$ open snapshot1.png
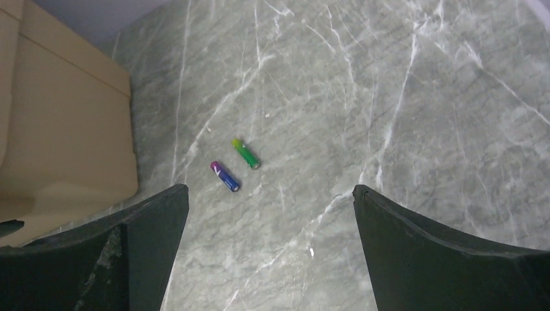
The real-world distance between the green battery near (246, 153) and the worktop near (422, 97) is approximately 0.183m.
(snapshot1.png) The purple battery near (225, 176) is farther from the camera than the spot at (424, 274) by 0.230m.
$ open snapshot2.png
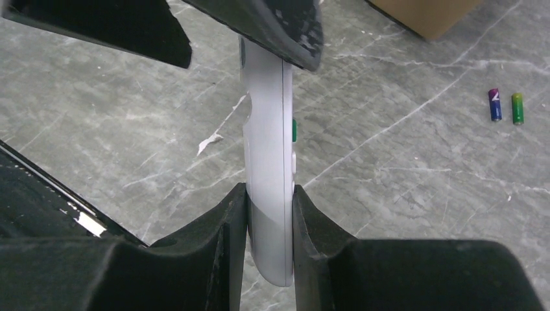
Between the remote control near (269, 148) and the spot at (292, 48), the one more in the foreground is the spot at (292, 48).
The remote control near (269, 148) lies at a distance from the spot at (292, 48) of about 0.040m.
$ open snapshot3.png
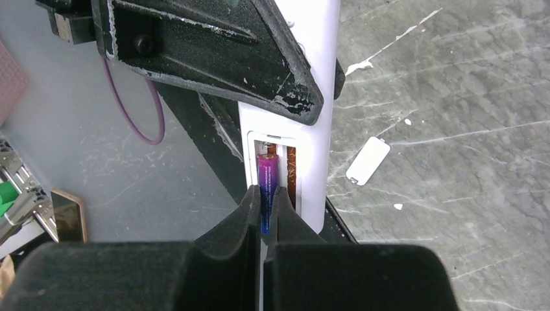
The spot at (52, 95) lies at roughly 0.486m from the camera.
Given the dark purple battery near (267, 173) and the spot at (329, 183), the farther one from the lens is the spot at (329, 183).
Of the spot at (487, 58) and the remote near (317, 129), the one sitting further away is the spot at (487, 58).
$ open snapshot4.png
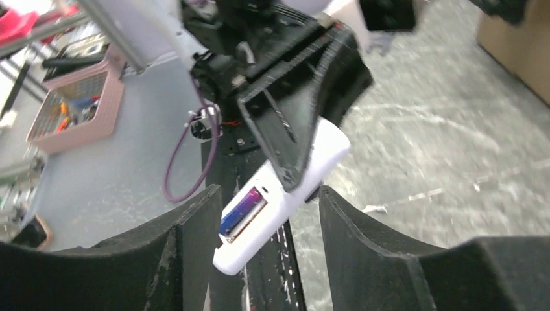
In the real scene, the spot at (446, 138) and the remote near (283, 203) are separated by 0.329m, point to point.
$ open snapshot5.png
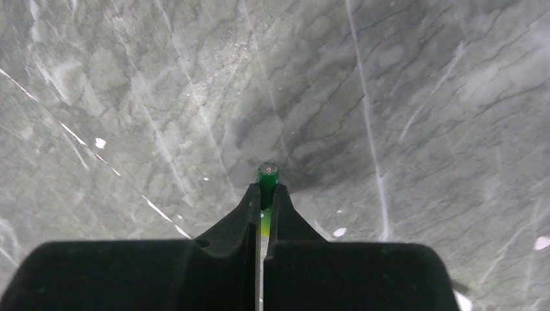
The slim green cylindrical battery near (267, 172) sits 0.143m from the camera.
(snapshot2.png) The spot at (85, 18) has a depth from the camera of 0.123m.
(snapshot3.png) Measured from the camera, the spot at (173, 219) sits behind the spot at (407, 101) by 0.162m.
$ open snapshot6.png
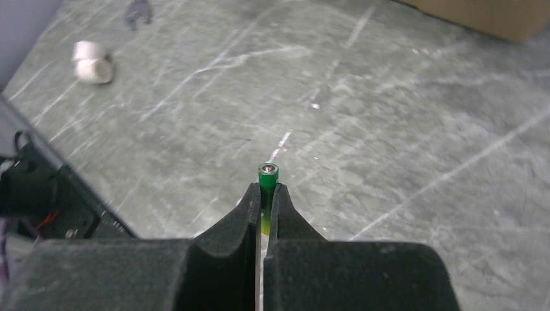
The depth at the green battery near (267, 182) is 0.138m.
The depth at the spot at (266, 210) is 0.104m.
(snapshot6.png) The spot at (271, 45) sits 0.356m from the camera.
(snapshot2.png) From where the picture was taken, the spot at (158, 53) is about 0.150m away.
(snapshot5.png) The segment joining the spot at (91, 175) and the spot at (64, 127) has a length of 0.031m.
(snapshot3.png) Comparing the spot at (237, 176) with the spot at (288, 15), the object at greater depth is the spot at (237, 176).
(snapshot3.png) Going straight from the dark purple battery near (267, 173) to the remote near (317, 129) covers 0.034m.
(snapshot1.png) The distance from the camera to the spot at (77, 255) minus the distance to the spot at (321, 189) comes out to -0.204m.
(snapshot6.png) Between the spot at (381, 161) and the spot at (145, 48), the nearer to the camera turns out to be the spot at (381, 161).
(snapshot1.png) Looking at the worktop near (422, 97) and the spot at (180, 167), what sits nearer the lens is the worktop near (422, 97).
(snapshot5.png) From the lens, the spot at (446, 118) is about 0.122m away.
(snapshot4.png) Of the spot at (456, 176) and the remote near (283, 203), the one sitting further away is the spot at (456, 176).
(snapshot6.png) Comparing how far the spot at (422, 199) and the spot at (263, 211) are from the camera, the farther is the spot at (422, 199).
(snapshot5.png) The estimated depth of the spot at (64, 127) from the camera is 0.150m.
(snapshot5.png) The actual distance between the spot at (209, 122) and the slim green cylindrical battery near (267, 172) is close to 0.038m.
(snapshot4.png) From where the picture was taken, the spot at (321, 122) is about 0.211m away.
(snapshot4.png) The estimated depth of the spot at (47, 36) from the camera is 1.023m.
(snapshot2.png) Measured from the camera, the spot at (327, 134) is 0.332m away.
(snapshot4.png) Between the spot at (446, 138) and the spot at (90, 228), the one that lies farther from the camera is the spot at (90, 228).
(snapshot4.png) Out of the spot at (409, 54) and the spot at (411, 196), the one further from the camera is the spot at (409, 54).
